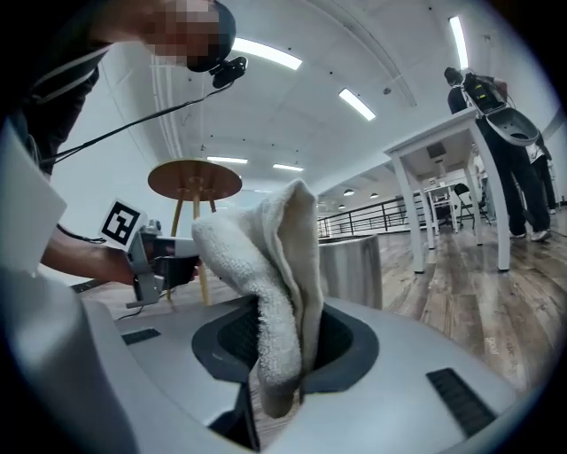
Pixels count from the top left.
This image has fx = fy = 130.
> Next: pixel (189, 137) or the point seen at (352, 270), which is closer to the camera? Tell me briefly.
The point seen at (352, 270) is the nearer one.
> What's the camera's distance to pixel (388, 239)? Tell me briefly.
It's roughly 7 ft from the lens.
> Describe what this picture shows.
A gripper holds a white towel in a bright room with a wooden floor, a round wooden table, a white table and people nearby.
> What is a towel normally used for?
A towel is normally used for drying or wiping things.
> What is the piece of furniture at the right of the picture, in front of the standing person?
It is a white table.
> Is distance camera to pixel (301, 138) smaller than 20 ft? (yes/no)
Yes
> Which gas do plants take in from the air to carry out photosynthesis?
Plants take in carbon dioxide for photosynthesis.
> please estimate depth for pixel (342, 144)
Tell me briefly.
About 14 ft.
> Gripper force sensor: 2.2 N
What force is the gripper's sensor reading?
2.2 N
